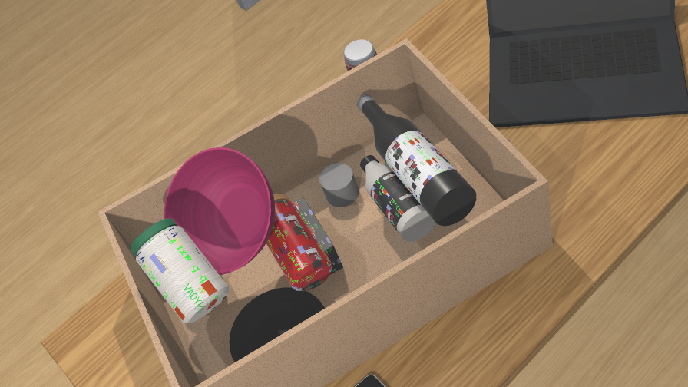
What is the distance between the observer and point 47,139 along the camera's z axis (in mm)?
2778

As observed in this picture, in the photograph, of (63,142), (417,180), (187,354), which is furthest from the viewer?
(63,142)

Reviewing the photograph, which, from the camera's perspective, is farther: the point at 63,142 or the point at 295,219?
the point at 63,142

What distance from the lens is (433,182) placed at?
1.232m

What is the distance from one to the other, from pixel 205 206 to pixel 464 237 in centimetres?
43.1

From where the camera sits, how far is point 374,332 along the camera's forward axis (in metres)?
1.223

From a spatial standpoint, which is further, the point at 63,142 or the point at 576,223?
the point at 63,142

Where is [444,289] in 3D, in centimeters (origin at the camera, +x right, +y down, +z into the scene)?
(15.1, 14.4, 123.8)

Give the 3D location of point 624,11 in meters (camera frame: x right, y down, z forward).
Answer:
(0.523, -0.338, 1.534)

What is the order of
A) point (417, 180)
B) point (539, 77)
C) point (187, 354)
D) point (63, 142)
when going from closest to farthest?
point (417, 180) < point (187, 354) < point (539, 77) < point (63, 142)

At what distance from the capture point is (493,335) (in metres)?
1.242

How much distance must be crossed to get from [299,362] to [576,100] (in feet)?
2.258

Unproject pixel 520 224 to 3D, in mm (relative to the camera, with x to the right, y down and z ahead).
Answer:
(263, 46, 1222)

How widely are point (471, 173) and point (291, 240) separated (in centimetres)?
36.0

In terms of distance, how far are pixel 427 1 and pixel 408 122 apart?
4.965 feet

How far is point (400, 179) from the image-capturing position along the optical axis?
1.306 metres

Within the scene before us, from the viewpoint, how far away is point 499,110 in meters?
1.491

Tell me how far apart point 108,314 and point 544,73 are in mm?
896

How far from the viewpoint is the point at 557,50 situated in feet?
5.071

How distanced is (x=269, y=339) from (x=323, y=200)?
28.3 centimetres

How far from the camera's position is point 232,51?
2.829 metres

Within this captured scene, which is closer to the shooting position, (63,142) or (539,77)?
(539,77)

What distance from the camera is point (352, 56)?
1.521 metres
